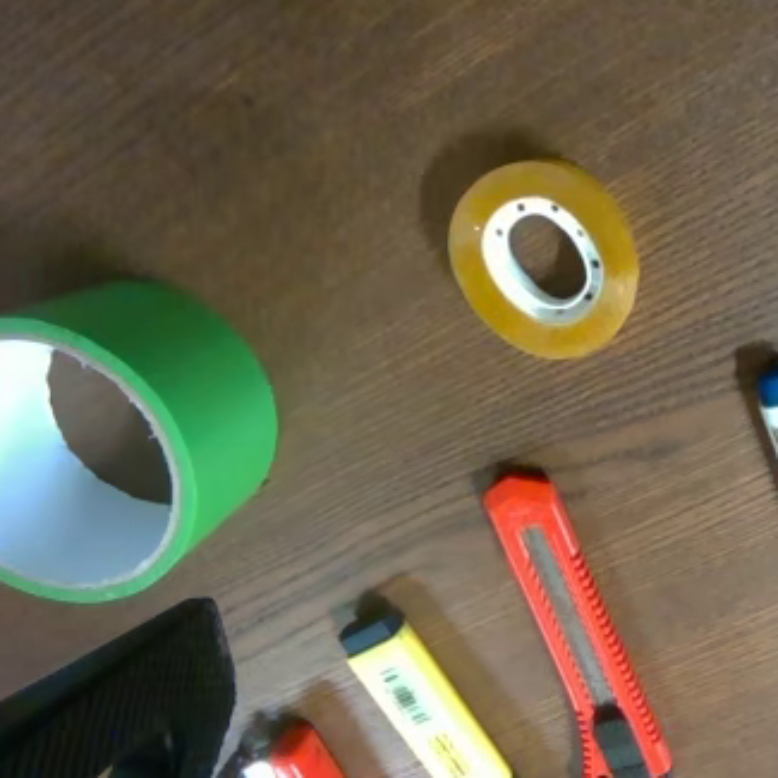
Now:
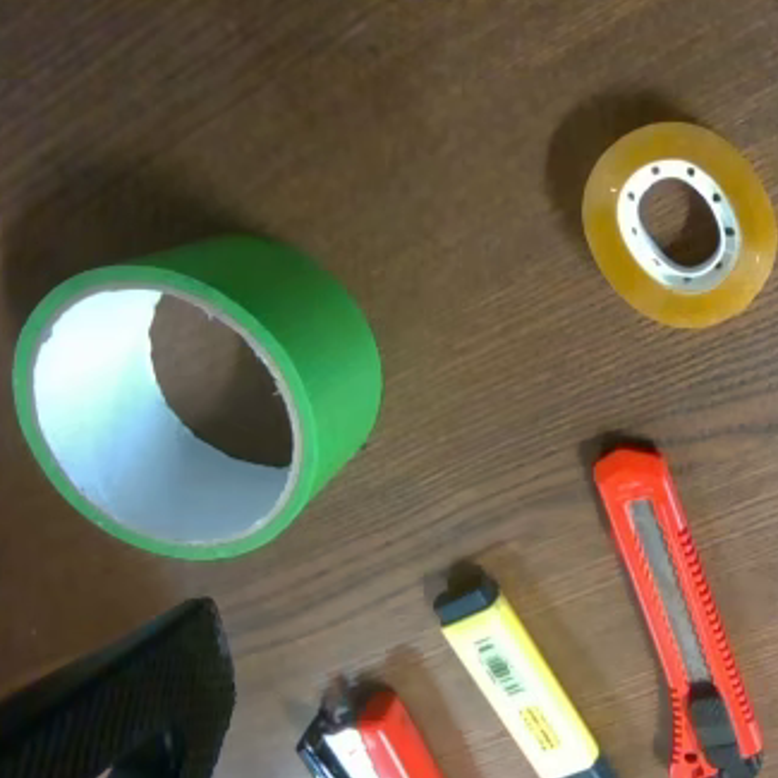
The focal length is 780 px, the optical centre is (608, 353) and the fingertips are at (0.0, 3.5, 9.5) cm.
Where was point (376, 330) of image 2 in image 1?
[268, 369]
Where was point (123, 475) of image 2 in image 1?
[12, 520]
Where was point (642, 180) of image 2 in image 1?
[508, 217]
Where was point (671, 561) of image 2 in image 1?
[566, 586]
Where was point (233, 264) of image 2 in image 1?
[110, 314]
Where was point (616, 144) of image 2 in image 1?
[476, 185]
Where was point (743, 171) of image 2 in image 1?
[603, 206]
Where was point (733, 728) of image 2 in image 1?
[640, 749]
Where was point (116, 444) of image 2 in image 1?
[6, 489]
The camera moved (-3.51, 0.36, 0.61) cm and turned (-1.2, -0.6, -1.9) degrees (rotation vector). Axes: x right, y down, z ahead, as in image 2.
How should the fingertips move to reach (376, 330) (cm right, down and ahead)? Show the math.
In image 1: (268, 369)
Lens distortion: small
Without the rotation = (268, 369) rotated by (1.2, 0.6, 1.9) degrees = (278, 342)
Shift in x = 278 - 376 = -98 px
Pixels from centre = 278 - 608 = -330 px
Depth = (focal length · move right - pixels from centre · move ahead) / shift = (780 · (-3.51) - (-330) · 0.61) / (-98) = (-2737.8 - (-201.3)) / (-98) = -2536.5 / (-98) = 25.9 cm
Right of the camera = (x - centre x) · depth / focal length = (376 - 608) · 25.9 / 780 = -7.7 cm
Down from the camera = (y - centre y) · depth / focal length = (330 - 353) · 25.9 / 780 = -0.8 cm
Offset = (right, down, depth) - fingertips = (-7.7, -0.8, 25.9) - (0.0, 3.5, 9.5) = (-7.7, -4.3, 16.4) cm
If I closed now, would that point be between the fingertips? no
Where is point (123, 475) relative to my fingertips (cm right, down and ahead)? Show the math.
In image 1: (12, 520)
Lens distortion: small
Without the rotation = (12, 520) rotated by (1.2, 0.6, 1.9) degrees = (22, 482)
Shift in x = 22 - 123 = -101 px
Pixels from centre = 22 - 608 = -586 px
Depth = (focal length · move right - pixels from centre · move ahead) / shift = (780 · (-3.51) - (-586) · 0.61) / (-101) = (-2737.8 - (-357.46)) / (-101) = -2380.34 / (-101) = 23.6 cm
Right of the camera = (x - centre x) · depth / focal length = (123 - 608) · 23.6 / 780 = -14.7 cm
Down from the camera = (y - centre y) · depth / focal length = (475 - 353) · 23.6 / 780 = 3.7 cm
Offset = (right, down, depth) - fingertips = (-14.7, 3.7, 23.6) - (0.0, 3.5, 9.5) = (-14.7, 0.2, 14.1) cm
If I closed now, would that point be between the fingertips? no
